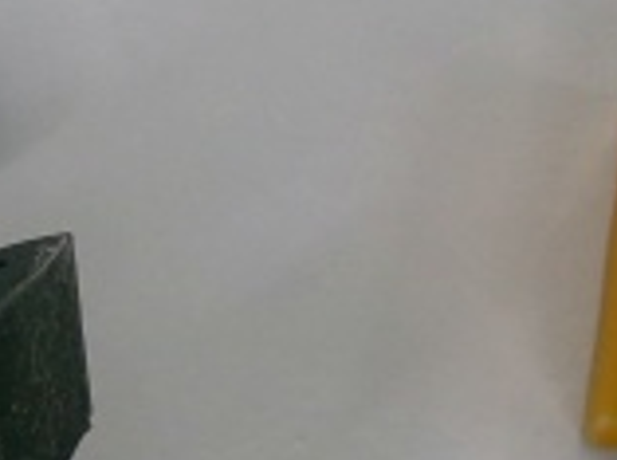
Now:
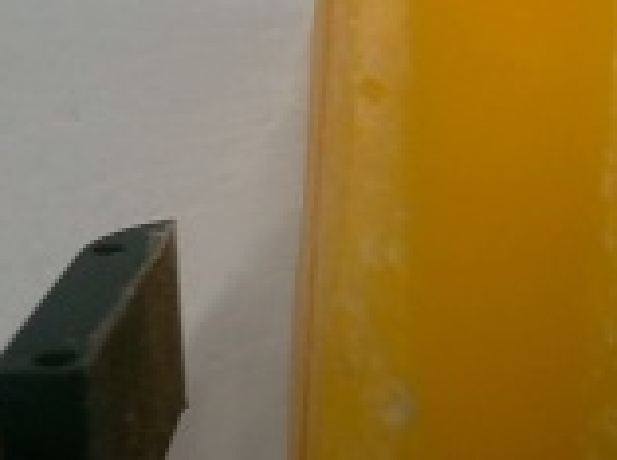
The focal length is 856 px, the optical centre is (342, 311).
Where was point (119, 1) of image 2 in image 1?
[529, 72]
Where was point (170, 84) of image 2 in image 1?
[553, 116]
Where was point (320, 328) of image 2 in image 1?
out of view
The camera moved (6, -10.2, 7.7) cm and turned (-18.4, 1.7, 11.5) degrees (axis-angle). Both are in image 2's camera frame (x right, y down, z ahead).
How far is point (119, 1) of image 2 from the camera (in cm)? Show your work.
Match in image 1: (529, 72)
Lens distortion: small
Corrected for the turn = (529, 72) rotated by (18.4, -1.7, -11.5) degrees = (441, -300)
Shift in x = 441 - 119 = 322 px
Pixels from centre = 441 - 342 = 99 px
Depth = (focal length * move right - pixels from centre * move ahead) / shift = (856 * 6 - 99 * 7.7) / 322 = (5136 - 762.3) / 322 = 4373.7 / 322 = 13.6 cm
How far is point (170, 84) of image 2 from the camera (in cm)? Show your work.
Match in image 1: (553, 116)
Lens distortion: small
Corrected for the turn = (553, 116) rotated by (18.4, -1.7, -11.5) degrees = (476, -248)
Shift in y = -248 - 84 = -332 px
Pixels from centre = -248 - 311 = -559 px
Depth = (focal length * move down - pixels from centre * move ahead) / shift = (856 * (-10.2) - (-559) * 7.7) / (-332) = (-8731.2 - (-4304.3)) / (-332) = -4426.9 / (-332) = 13.3 cm
